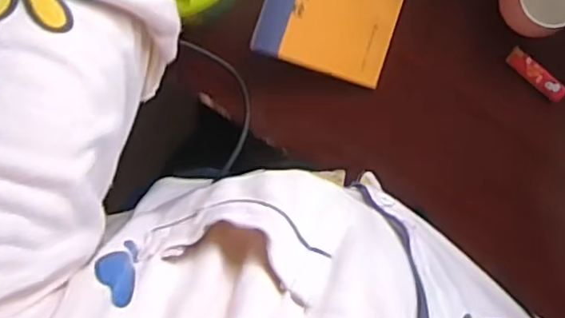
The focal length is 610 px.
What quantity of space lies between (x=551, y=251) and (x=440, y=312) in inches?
17.45

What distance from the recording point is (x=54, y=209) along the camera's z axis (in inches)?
8.52

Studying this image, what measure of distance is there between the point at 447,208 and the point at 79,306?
564mm

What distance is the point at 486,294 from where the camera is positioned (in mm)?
363

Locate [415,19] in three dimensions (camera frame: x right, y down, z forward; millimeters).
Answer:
(151, -158, 662)

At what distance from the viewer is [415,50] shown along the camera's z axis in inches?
26.52

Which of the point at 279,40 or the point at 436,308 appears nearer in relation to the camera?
the point at 436,308

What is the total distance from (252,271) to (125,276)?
0.163ft

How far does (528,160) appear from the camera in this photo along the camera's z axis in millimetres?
672

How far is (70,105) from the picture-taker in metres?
0.224

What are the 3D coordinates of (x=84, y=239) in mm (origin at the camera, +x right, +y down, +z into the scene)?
(-67, 27, 236)

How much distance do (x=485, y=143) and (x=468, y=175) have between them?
44 mm

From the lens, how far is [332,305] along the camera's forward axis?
0.266 metres

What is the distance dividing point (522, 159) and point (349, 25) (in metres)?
0.255

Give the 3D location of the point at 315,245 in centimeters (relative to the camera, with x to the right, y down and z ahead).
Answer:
(1.7, 3.9, 29.1)

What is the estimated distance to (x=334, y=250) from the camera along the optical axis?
0.293 metres

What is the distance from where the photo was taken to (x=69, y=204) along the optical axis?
0.222 metres

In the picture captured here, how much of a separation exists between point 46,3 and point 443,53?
516mm

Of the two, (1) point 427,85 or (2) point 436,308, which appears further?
(1) point 427,85

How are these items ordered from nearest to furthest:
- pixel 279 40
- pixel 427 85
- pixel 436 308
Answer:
pixel 436 308 → pixel 279 40 → pixel 427 85

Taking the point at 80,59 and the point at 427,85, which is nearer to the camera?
the point at 80,59

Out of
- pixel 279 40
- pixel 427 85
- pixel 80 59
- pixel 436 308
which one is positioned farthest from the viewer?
pixel 427 85

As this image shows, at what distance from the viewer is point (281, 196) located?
1.024ft
